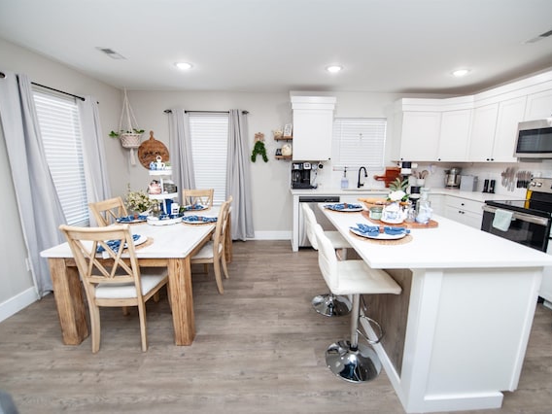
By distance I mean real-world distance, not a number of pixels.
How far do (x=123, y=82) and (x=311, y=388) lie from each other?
4.29m

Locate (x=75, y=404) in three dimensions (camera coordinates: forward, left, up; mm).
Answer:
(1523, 1173, -1161)

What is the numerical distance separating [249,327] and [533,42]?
11.8ft

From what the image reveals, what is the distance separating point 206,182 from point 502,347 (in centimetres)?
408

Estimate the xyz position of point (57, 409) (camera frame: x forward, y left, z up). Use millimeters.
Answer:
(1497, 1250, -1166)

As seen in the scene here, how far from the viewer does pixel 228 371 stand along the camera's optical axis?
1732mm

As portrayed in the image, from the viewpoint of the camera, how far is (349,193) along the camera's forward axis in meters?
3.77

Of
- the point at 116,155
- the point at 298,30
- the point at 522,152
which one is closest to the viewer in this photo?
the point at 298,30

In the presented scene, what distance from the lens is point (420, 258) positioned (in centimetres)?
123

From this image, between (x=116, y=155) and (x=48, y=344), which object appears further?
(x=116, y=155)

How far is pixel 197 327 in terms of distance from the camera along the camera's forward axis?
2.19 m

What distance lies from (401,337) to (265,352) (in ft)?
3.18

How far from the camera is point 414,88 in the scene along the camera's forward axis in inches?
147

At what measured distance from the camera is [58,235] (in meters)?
2.73

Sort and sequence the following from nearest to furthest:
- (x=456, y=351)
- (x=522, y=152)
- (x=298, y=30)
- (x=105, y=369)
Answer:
(x=456, y=351), (x=105, y=369), (x=298, y=30), (x=522, y=152)

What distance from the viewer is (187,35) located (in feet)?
7.32

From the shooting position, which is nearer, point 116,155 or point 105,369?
point 105,369

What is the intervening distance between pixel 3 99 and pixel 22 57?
0.56 meters

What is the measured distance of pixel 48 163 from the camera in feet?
9.11

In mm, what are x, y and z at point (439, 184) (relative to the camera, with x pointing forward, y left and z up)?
(4192, -2816, 390)

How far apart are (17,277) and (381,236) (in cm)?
330

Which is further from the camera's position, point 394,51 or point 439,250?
point 394,51

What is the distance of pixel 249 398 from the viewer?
1.53 m
